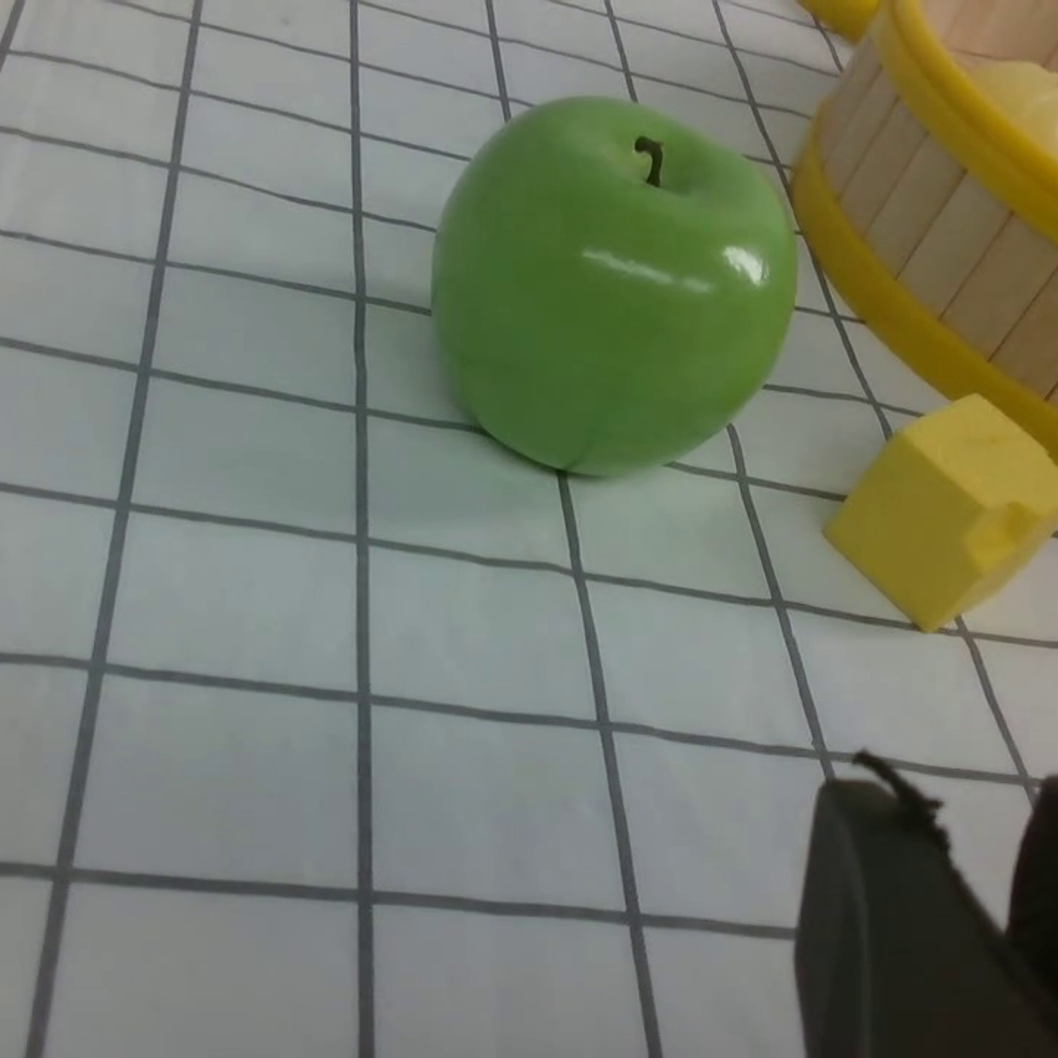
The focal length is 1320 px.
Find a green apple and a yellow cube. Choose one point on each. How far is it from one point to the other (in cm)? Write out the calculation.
Green apple: pixel (614, 237), depth ≈ 26.3 cm
Yellow cube: pixel (961, 501), depth ≈ 28.7 cm
Difference in the image plane ≈ 9.3 cm
Depth difference = 28.7 − 26.3 = 2.4 cm
Straight-line distance = √(difference in the image plane² + depth difference²) = √(9.3² + 2.4²) = 9.6 cm
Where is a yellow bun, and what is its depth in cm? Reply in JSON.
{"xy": [1033, 93], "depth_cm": 37.4}
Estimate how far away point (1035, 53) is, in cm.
48.1
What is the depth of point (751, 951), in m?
0.232
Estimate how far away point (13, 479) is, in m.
0.257
